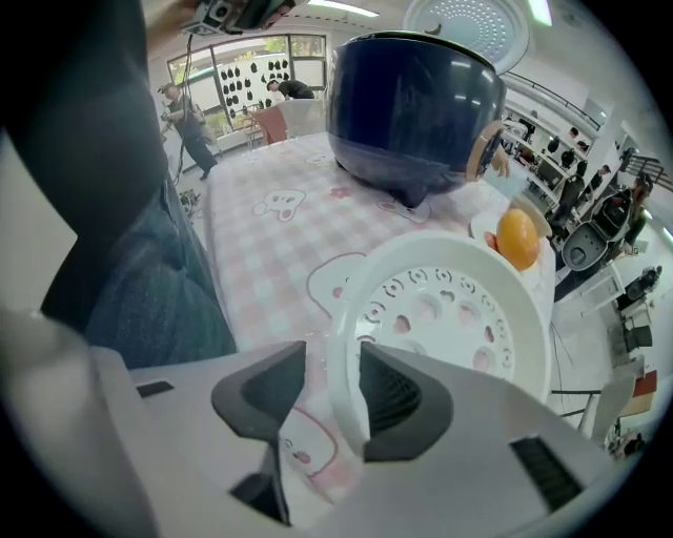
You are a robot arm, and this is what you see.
Estimate how far from the lens pixel [302, 123] is. Answer in cm.
118.3
Give the depth of pixel [322, 230] relative to the camera. Answer in cm.
20.7
Looking at this photo, what's the depth of the white steamer tray near [448, 315]? Answer in cm.
14.4
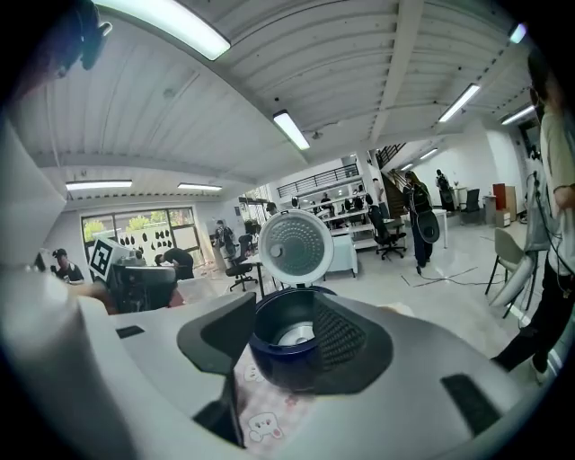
Estimate how far from the lens pixel [389, 269] is. Answer in cm.
194.3
Give the depth of pixel [191, 169] relative to the camera. Answer in cm.
247.4
Looking at this photo, what's the depth of pixel [268, 278]? Answer in cm.
291.0
